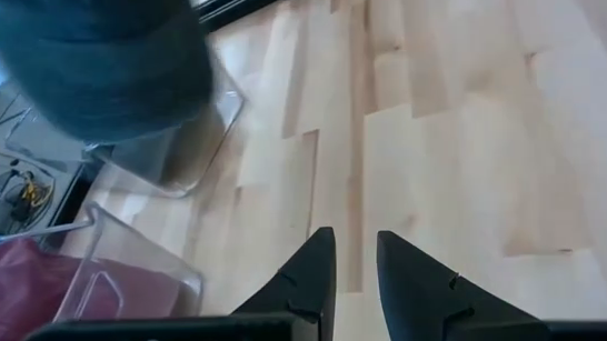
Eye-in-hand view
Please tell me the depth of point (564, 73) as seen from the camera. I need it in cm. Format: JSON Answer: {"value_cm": 23.8}
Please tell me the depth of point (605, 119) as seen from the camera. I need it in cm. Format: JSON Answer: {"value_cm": 20.8}
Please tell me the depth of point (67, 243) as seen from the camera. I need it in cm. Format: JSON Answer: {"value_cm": 45.9}
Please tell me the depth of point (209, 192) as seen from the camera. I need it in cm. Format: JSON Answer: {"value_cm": 36.9}
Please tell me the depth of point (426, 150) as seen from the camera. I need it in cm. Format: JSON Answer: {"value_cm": 26.3}
